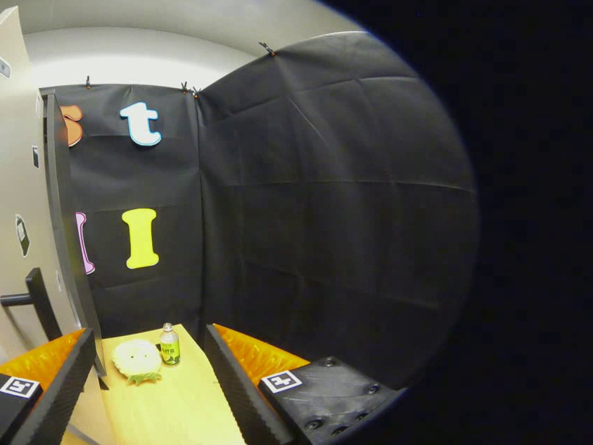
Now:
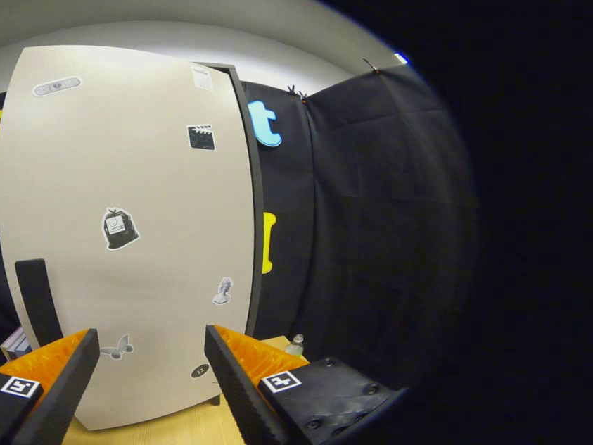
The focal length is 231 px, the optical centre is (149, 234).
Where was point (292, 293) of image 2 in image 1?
[189, 282]
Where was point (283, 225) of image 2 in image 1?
[165, 219]
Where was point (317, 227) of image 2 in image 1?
[205, 217]
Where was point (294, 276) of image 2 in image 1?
[189, 266]
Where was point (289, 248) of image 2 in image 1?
[177, 240]
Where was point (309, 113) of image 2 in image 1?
[198, 107]
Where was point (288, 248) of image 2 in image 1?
[176, 240]
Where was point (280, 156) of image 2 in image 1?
[160, 154]
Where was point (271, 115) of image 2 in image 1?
[152, 115]
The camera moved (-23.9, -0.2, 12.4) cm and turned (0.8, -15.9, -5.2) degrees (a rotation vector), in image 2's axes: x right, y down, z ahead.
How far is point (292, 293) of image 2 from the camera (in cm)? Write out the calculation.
In image 1: (189, 282)
Lens distortion: too large to triangulate
Depth ≈ 104.6 cm
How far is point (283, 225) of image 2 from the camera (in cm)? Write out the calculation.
In image 1: (165, 219)
Lens distortion: too large to triangulate
Depth ≈ 98.1 cm
